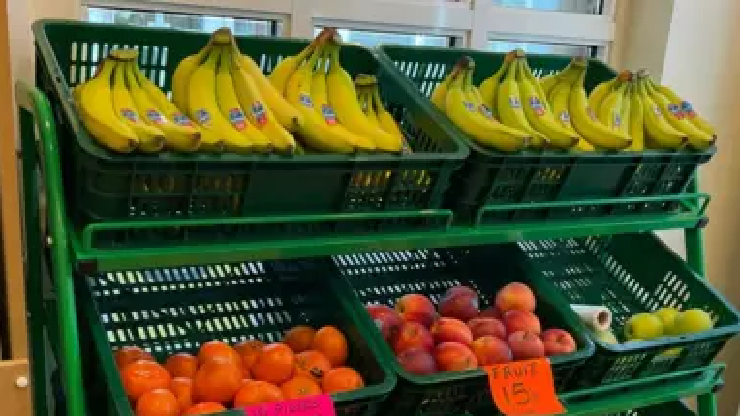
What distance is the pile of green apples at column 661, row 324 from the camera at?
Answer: 2.47 m
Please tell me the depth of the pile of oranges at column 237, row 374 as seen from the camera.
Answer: 2.01 m
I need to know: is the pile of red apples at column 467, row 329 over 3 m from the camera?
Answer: Nope
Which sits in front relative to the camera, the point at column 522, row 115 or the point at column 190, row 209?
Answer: The point at column 190, row 209
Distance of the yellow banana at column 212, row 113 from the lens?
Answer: 1.99 m
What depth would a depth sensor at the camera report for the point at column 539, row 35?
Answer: 2.95 m
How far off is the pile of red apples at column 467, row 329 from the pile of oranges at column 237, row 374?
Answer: 0.45 m
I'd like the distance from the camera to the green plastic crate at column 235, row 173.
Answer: 1.91 m
